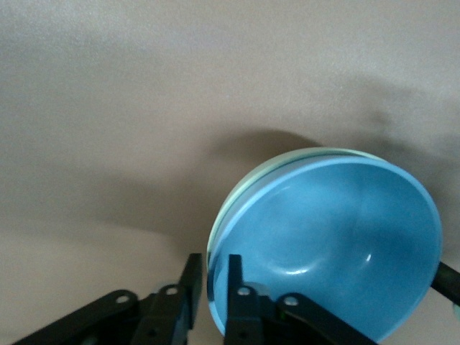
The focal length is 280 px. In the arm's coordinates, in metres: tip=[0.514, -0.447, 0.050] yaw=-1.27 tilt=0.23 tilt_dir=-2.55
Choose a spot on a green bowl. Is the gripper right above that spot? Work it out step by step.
Green bowl: at (242, 185)
Spot straight below the gripper: (214, 280)
Offset right in the picture: about 0.018 m
Offset up in the picture: about 0.056 m
Picture right, in the arm's axes = (cos(yaw), sin(yaw)) = (cos(-1.27), sin(-1.27)) = (0.296, -0.955)
Picture up, in the arm's axes = (-sin(yaw), cos(yaw)) = (0.955, 0.296)
Move = offset right * picture right + offset up * picture up = 0.018 * (0.296, -0.955) + 0.056 * (0.955, 0.296) = (0.059, -0.001) m
New position = tip + move = (0.514, -0.447) + (0.059, -0.001) = (0.573, -0.448) m
Length of the move = sqrt(0.059^2 + (-0.001)^2) = 0.059 m
Lined up (within 0.02 m)? 0.059 >= 0.02, so no
